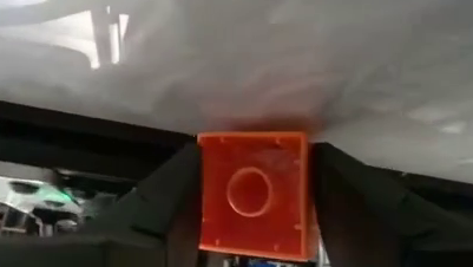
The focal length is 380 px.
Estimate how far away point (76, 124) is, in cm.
12.2
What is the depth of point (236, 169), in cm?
10.0
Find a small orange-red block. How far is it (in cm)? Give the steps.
Position in the image: (251, 194)
Edges: (256, 133), (258, 257)
Span in the image = √((258 - 256)² + (257 - 133)²) = 124 px
Physical span ≈ 3.0 cm
Depth = focal length × physical span / span in the image = 380 × 3.0 / 124 = 9.2 cm
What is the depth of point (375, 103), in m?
0.093
